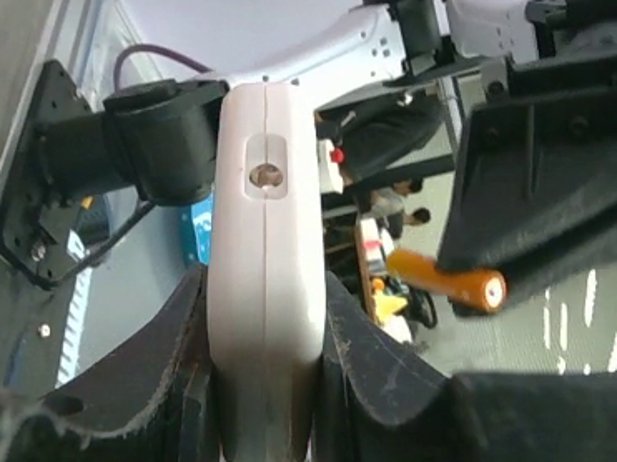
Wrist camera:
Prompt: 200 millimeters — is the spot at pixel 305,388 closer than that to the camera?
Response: Yes.

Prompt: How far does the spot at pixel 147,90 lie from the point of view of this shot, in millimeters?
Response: ~443 millimeters.

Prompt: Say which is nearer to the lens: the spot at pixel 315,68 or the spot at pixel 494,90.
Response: The spot at pixel 494,90.

